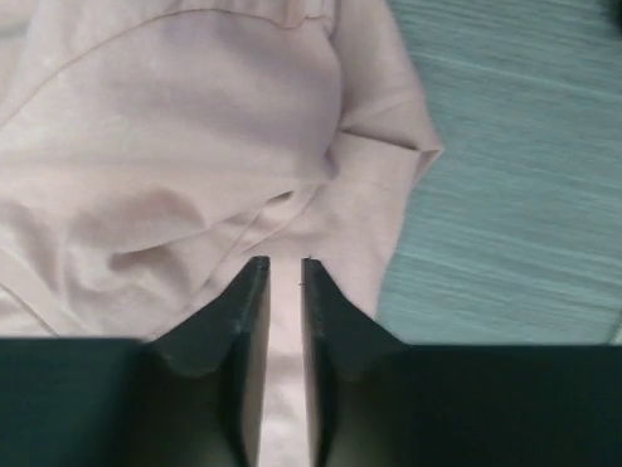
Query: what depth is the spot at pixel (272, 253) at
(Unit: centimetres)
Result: 23.1
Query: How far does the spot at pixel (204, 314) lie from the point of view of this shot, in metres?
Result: 0.098
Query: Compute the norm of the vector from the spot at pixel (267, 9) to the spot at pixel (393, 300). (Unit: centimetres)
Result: 14.5
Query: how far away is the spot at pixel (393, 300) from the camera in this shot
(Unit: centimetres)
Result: 24.6
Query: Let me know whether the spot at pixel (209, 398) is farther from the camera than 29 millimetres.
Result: Yes.
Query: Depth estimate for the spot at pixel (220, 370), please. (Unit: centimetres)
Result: 7.4
